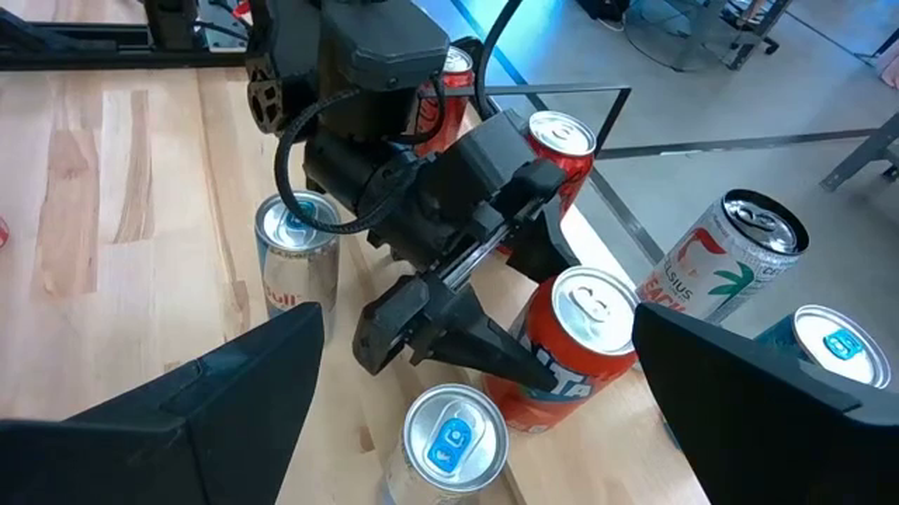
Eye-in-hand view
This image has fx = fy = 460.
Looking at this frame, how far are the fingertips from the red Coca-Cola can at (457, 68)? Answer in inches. 16.4
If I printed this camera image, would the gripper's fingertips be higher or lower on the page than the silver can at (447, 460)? higher
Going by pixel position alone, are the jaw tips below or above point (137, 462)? above
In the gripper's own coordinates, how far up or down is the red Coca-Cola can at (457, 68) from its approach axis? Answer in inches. 2.6 up
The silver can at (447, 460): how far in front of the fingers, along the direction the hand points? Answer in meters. 0.068
